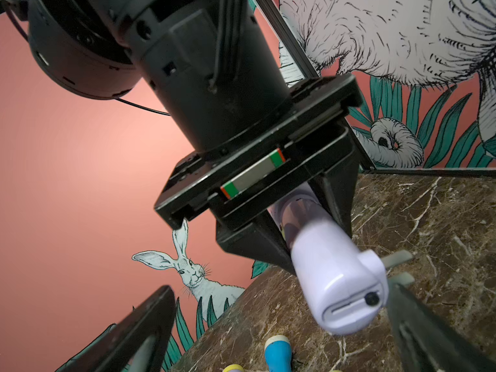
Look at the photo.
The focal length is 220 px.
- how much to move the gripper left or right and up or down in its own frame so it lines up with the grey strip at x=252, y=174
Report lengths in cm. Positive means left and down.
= 1.1, -4.6
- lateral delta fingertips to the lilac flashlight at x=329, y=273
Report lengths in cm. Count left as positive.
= -2.2
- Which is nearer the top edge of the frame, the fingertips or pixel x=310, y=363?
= the fingertips
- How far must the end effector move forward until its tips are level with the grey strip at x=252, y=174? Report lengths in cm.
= 1.9
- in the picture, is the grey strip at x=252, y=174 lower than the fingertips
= no
